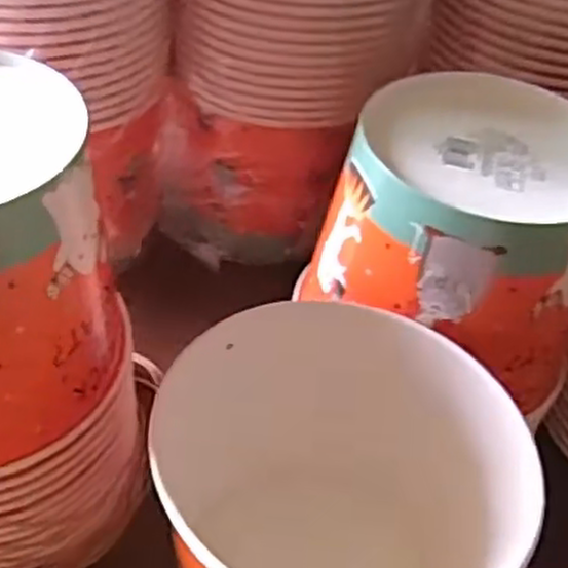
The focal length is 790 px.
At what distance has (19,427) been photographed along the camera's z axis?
343mm

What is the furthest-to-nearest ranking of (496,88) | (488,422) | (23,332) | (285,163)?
(285,163) → (496,88) → (488,422) → (23,332)

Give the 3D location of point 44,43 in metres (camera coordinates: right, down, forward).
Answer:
(-0.135, -0.135, 0.442)

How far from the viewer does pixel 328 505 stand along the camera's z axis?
1.299 ft

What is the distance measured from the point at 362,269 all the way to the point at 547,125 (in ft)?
0.41

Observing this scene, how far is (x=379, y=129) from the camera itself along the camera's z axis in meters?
0.41

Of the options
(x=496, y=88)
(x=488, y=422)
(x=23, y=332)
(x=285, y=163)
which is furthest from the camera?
(x=285, y=163)

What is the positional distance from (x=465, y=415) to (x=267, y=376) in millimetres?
95

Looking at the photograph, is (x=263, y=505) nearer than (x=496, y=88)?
Yes

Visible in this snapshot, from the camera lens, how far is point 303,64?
0.48 m

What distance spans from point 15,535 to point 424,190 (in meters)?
0.27

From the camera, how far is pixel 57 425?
0.36m

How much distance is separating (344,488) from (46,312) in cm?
17.1

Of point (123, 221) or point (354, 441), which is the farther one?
point (123, 221)

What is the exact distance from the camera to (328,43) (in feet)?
1.54

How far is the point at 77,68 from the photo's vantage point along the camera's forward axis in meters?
0.45

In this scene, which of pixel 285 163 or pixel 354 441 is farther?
pixel 285 163

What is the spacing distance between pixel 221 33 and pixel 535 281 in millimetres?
234

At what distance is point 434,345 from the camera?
382 millimetres

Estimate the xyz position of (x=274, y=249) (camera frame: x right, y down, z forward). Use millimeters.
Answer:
(-7, -26, 604)

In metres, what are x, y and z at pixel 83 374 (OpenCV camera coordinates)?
(-0.094, 0.043, 0.367)

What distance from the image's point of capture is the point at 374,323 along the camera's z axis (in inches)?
15.27

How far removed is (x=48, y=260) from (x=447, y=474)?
209 millimetres
